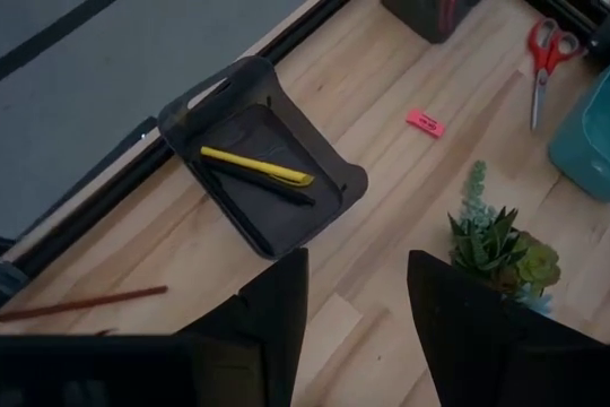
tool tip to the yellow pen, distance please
Around 33.3 cm

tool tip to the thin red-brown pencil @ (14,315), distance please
Around 43.7 cm

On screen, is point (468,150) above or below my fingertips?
Above

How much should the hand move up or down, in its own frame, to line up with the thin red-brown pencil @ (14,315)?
17.7 cm down

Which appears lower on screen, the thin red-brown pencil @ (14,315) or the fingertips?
The thin red-brown pencil @ (14,315)

